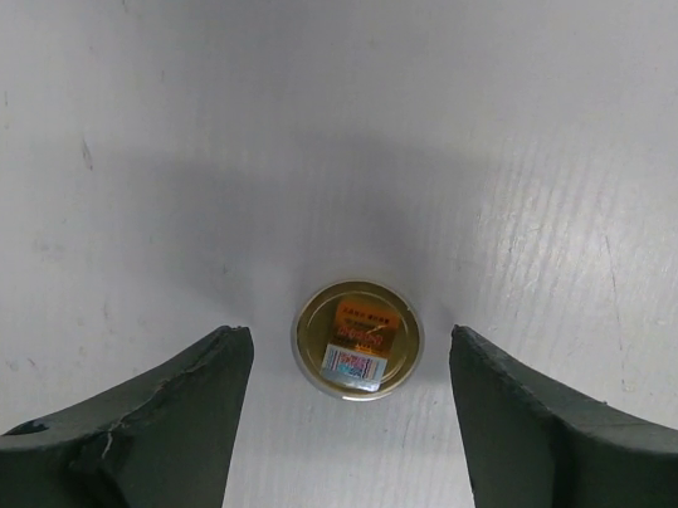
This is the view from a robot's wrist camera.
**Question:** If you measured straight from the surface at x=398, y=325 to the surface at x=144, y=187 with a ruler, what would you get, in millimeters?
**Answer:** 88 millimetres

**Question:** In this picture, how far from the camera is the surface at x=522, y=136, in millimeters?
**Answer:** 142 millimetres

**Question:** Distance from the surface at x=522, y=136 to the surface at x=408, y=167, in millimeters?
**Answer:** 34 millimetres

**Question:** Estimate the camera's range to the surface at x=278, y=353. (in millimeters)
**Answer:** 161 millimetres

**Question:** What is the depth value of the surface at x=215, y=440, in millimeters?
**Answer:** 115 millimetres

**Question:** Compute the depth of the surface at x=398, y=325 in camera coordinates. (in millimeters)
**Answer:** 142 millimetres

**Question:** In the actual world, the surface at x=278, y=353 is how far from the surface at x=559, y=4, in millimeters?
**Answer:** 131 millimetres

